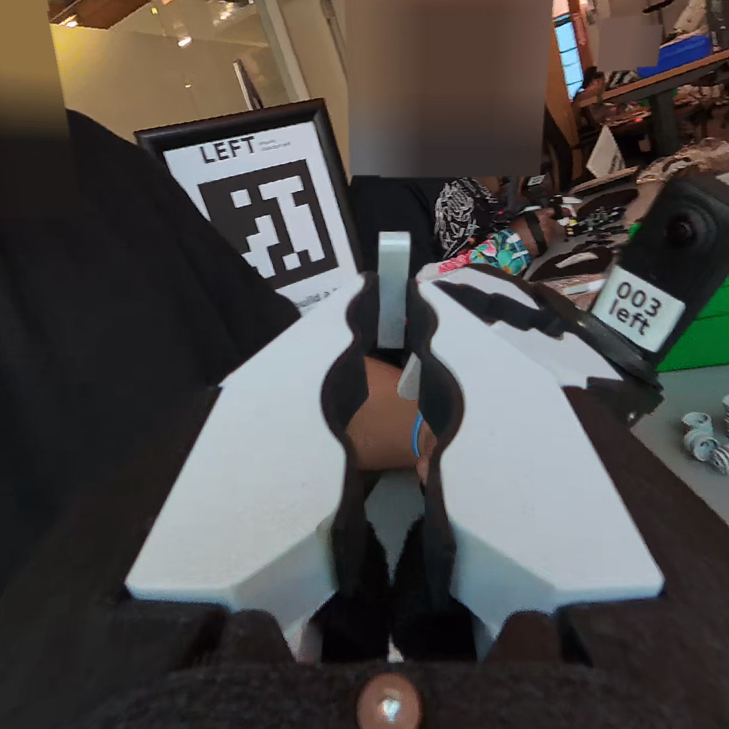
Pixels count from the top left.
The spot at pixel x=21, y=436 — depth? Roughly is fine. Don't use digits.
Twenty-eight centimetres

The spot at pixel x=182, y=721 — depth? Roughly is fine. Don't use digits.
Five centimetres

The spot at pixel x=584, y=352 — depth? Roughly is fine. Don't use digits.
Twenty-one centimetres

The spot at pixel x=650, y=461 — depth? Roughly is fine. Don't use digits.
Eight centimetres

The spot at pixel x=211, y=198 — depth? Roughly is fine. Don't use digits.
Sixty-six centimetres

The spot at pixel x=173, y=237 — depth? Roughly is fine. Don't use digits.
Thirty-nine centimetres

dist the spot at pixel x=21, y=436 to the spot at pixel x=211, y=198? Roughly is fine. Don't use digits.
Forty-five centimetres

